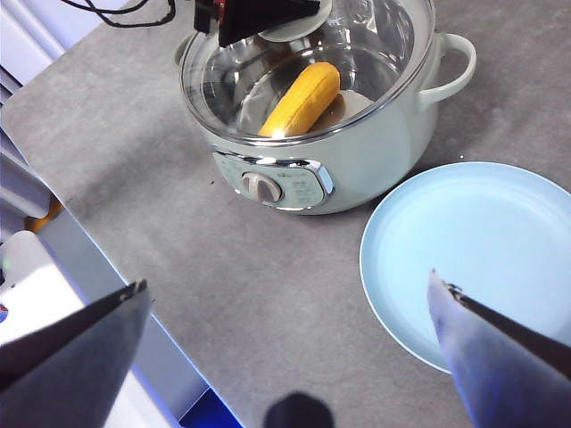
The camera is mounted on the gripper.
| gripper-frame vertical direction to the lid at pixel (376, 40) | up |
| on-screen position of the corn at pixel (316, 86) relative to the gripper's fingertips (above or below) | above |
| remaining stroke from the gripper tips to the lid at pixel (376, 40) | 357 mm |
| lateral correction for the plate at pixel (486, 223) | right |
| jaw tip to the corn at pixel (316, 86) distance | 317 mm |
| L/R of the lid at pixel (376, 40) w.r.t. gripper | right |
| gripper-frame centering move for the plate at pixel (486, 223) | right 182 mm and down 74 mm |
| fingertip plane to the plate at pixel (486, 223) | 233 mm |
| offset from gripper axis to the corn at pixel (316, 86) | right 25 mm and up 44 mm |
